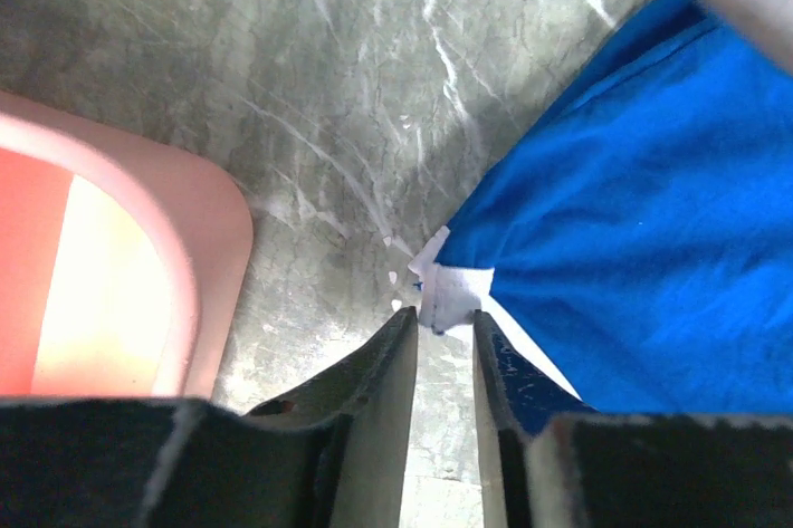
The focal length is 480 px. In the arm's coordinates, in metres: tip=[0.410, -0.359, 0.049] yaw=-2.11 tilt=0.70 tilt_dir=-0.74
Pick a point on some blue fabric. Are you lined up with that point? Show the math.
Blue fabric: at (701, 220)
Where the gripper would land if lowered straight down: (444, 315)
Error right in the picture ~ 0.095 m
Error up in the picture ~ 0.028 m
Picture right, in the arm's axes = (cos(yaw), sin(yaw)) = (cos(-2.11), sin(-2.11)) = (-0.513, -0.858)
Picture up, in the arm's axes = (-sin(yaw), cos(yaw)) = (0.858, -0.513)
Move = error right * picture right + error up * picture up = 0.095 * (-0.513, -0.858) + 0.028 * (0.858, -0.513) = (-0.025, -0.096) m
Target = tip + move = (0.410, -0.359) + (-0.025, -0.096) = (0.385, -0.455) m
Length of the move = sqrt((-0.025)**2 + (-0.096)**2) = 0.099 m
Lined up (within 0.02 m)? 0.099 >= 0.02, so no
